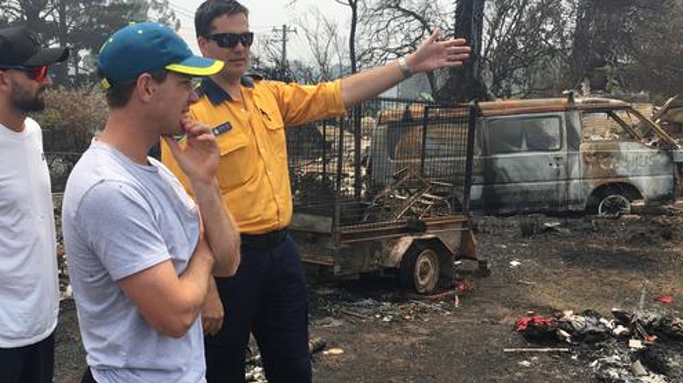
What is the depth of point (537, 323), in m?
5.637
